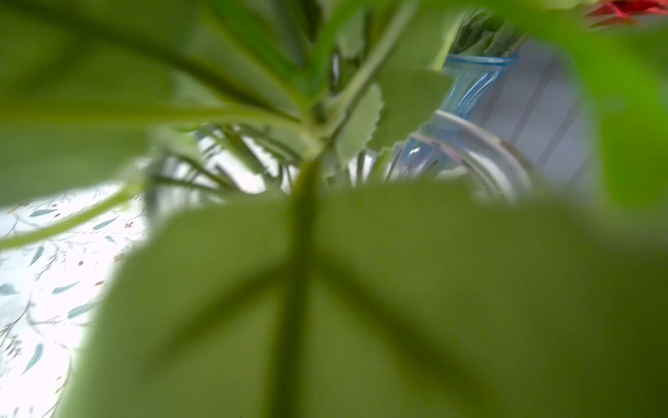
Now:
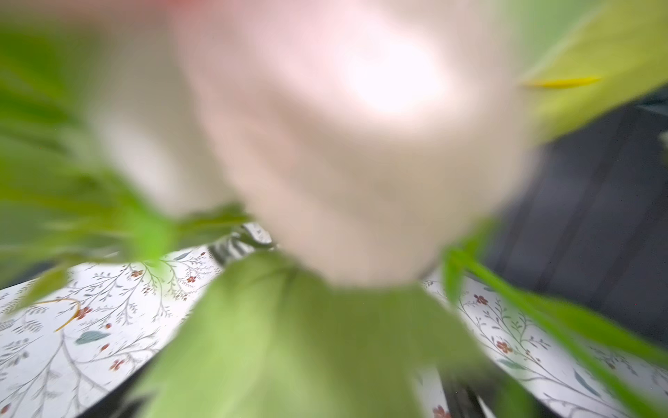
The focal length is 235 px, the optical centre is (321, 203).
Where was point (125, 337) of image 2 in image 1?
[73, 208]
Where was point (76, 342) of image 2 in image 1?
[31, 216]
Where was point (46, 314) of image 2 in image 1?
out of view
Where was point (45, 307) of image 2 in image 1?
out of view
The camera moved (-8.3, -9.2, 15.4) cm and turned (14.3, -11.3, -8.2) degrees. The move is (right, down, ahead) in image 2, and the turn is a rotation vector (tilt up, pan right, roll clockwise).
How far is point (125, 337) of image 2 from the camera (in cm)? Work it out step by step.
Match in image 1: (73, 208)
Lens distortion: small, but non-square pixels can throw off triangulation
Estimated depth ≈ 27.9 cm
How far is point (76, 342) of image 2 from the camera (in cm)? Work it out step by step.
Match in image 1: (31, 216)
Lens distortion: small, but non-square pixels can throw off triangulation
Estimated depth ≈ 27.1 cm
